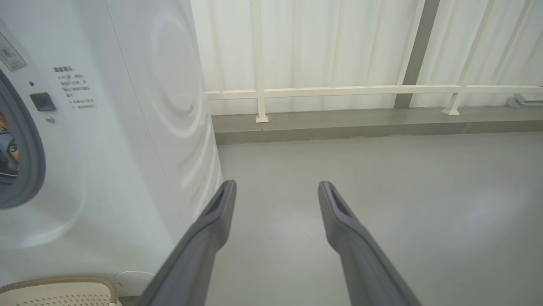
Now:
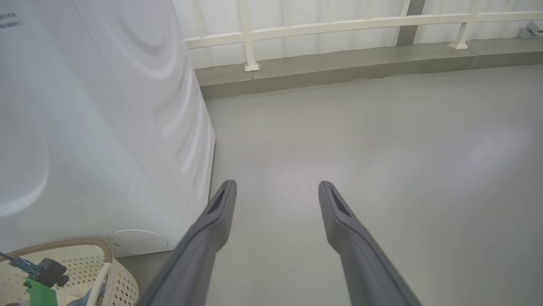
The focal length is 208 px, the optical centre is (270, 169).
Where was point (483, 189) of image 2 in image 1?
[477, 253]
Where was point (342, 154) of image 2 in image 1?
hidden
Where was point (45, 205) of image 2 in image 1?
[65, 242]
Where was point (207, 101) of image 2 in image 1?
[219, 146]
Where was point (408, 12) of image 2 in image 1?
[403, 82]
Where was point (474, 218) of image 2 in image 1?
[469, 283]
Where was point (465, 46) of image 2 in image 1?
[457, 112]
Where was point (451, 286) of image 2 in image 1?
out of view
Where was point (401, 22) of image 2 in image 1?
[397, 90]
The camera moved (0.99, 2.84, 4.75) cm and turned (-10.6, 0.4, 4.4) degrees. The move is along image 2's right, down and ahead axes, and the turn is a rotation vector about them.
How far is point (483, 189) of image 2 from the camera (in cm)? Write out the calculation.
Same point in image 1: (477, 253)
Lens distortion: too large to triangulate
Depth by eye ≈ 53.0 cm
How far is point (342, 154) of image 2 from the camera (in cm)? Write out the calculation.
Same point in image 1: hidden, so can't triangulate
Depth by eye ≈ 67.3 cm
